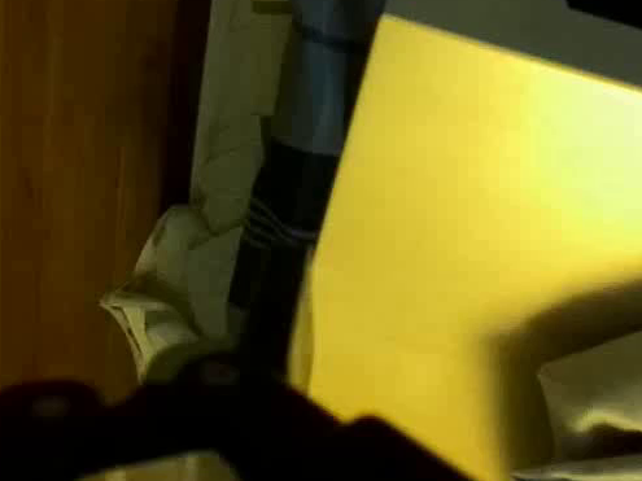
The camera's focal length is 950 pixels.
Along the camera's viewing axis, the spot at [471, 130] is 0.232 m out.
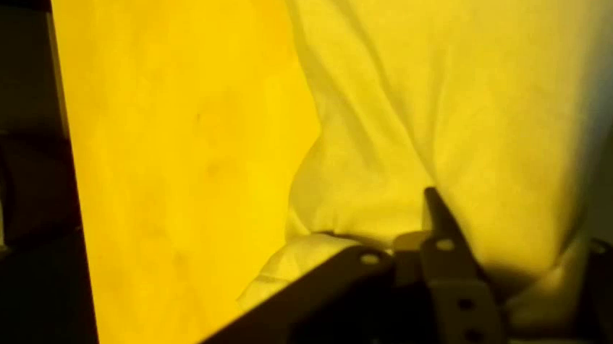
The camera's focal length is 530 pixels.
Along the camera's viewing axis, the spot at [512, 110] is 0.118 m out.
